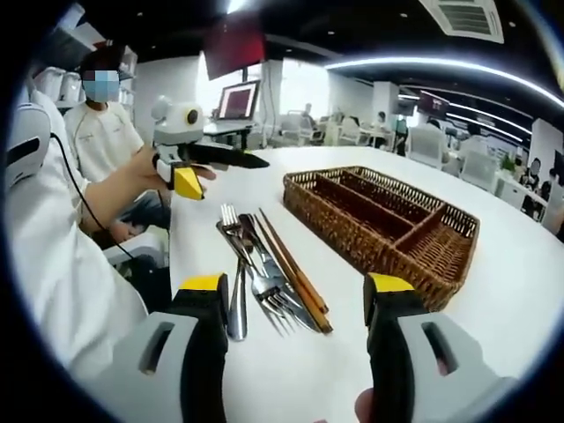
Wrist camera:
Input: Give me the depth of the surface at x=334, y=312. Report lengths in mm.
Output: It's about 157 millimeters away.
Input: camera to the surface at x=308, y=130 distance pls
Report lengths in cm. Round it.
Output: The depth is 384 centimeters.
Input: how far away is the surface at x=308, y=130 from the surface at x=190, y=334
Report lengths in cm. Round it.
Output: 410 centimeters or so.
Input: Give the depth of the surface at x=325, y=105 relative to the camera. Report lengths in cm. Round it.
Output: Approximately 461 centimeters.
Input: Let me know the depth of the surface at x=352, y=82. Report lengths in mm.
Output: The camera is 4657 millimeters from the surface at x=352, y=82.
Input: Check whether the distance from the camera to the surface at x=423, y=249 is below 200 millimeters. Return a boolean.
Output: False
